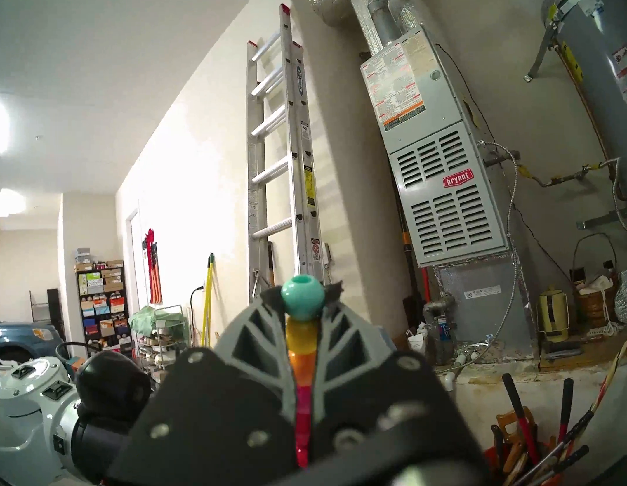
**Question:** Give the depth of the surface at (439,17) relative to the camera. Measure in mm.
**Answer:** 1693 millimeters.

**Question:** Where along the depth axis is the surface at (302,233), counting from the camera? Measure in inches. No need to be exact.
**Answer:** 47 inches.

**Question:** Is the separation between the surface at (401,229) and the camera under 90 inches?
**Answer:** Yes.

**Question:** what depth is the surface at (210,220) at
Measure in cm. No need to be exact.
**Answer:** 226 centimeters.

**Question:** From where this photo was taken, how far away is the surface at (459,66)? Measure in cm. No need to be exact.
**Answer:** 166 centimeters.

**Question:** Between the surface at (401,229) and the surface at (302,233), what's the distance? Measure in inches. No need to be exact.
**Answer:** 32 inches.

